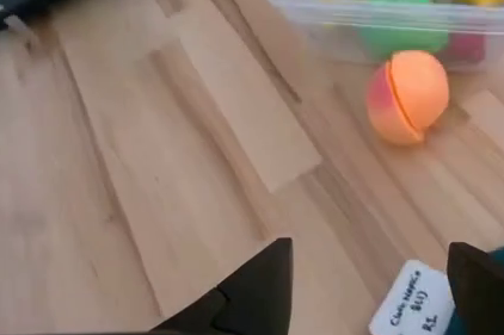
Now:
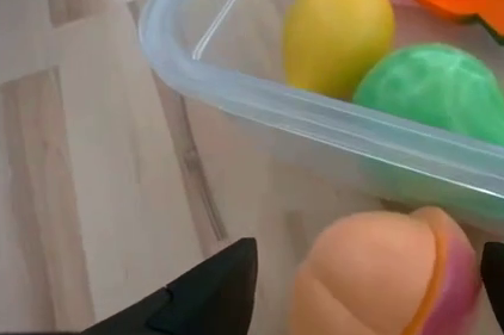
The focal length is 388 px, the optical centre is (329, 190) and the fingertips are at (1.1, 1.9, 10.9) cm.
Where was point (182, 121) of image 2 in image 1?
[262, 54]
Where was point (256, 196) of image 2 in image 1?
[314, 81]
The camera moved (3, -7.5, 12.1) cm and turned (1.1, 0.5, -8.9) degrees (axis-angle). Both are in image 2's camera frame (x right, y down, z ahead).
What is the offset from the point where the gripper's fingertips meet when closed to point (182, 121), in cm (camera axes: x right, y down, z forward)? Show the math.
In image 1: (262, 54)
Lens distortion: small
Without the rotation = (262, 54) rotated by (-1.1, -0.5, 8.9) degrees = (280, 53)
Shift in x = 280 − 182 = 98 px
Pixels from centre = 280 − 329 = -49 px
Depth = (focal length × move right − pixels from centre × move ahead) / shift = (388 × 3 − (-49) × 12.1) / 98 = (1164 − (-592.9)) / 98 = 1756.9 / 98 = 17.9 cm
Right of the camera = (x − centre x) × depth / focal length = (182 − 329) × 17.9 / 388 = -6.8 cm
Down from the camera = (y − centre y) × depth / focal length = (121 − 190) × 17.9 / 388 = -3.2 cm
Offset = (right, down, depth) − fingertips = (-6.8, -3.2, 17.9) − (1.1, 1.9, 10.9) = (-7.9, -5.1, 7.0) cm
If I closed now, would that point be between the fingertips? no
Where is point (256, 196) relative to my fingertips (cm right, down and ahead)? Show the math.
In image 1: (314, 81)
Lens distortion: small
Without the rotation = (314, 81) rotated by (-1.1, -0.5, 8.9) degrees = (327, 88)
Shift in y = 88 − 196 = -108 px
Pixels from centre = 88 − 190 = -102 px
Depth = (focal length × move down − pixels from centre × move ahead) / shift = (388 × (-7.5) − (-102) × 12.1) / (-108) = (-2910 − (-1234.2)) / (-108) = -1675.8 / (-108) = 15.5 cm
Right of the camera = (x − centre x) × depth / focal length = (256 − 329) × 15.5 / 388 = -2.9 cm
Down from the camera = (y − centre y) × depth / focal length = (196 − 190) × 15.5 / 388 = 0.2 cm
Offset = (right, down, depth) − fingertips = (-2.9, 0.2, 15.5) − (1.1, 1.9, 10.9) = (-4.0, -1.7, 4.6) cm
If I closed now, would that point be between the fingertips? no
